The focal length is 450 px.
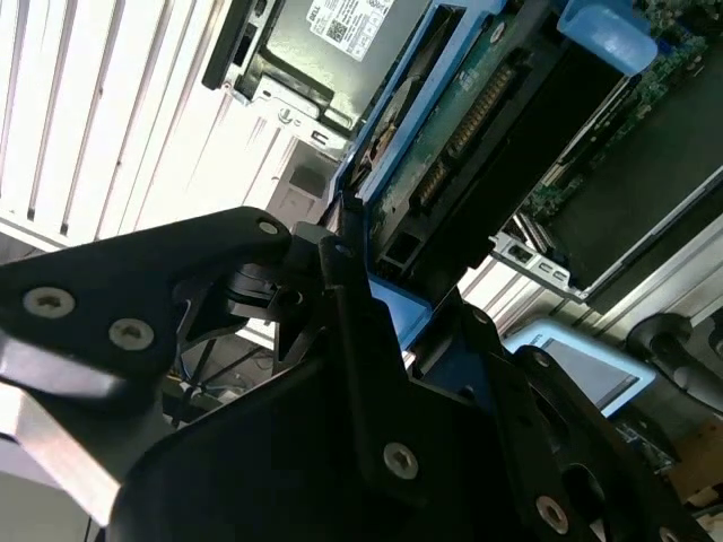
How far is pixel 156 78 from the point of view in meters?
0.452

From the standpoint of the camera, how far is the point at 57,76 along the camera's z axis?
45.4cm

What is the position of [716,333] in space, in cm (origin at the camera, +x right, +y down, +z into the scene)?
(54.4, 9.9, 67.4)

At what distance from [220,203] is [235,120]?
103 millimetres

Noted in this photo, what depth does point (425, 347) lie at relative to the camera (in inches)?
5.07

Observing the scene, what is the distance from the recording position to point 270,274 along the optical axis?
0.362 feet

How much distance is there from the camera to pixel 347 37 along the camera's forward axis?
0.927 feet

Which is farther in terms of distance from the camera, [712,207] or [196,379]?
[196,379]

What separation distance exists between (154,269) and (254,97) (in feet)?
0.789

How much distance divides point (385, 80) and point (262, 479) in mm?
283

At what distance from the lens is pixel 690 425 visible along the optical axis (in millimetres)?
1952

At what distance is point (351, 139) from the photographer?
30.9 centimetres

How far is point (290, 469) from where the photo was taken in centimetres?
6.4

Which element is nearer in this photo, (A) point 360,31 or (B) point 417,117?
(B) point 417,117

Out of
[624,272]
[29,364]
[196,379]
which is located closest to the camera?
[29,364]

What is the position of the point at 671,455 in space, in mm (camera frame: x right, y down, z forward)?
(1322, 791, 1875)

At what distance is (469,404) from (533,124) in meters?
0.066
